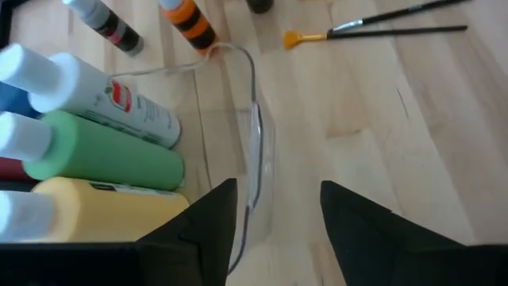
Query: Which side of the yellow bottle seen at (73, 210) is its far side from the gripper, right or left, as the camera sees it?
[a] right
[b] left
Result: [b]
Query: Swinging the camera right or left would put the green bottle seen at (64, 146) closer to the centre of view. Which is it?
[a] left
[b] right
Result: [a]
